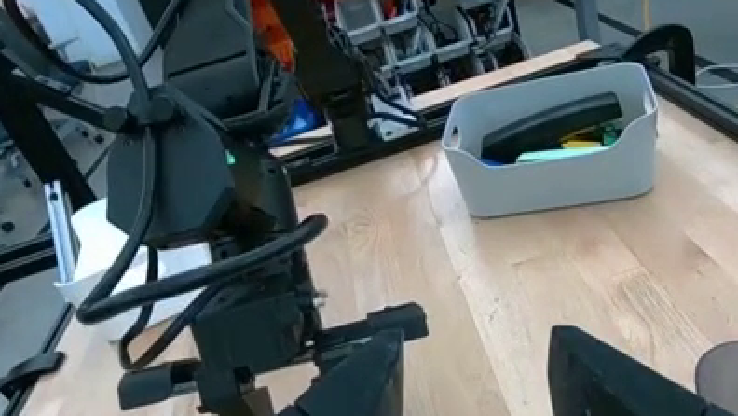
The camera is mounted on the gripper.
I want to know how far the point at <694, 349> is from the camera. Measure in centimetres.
37.3
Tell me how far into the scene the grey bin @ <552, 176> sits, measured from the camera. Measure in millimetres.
540
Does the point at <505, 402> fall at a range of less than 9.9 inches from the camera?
No.
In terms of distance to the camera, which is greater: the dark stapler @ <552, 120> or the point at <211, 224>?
dark stapler @ <552, 120>
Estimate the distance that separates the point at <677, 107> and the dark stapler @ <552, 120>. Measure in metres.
0.170
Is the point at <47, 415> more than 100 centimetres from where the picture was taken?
No.
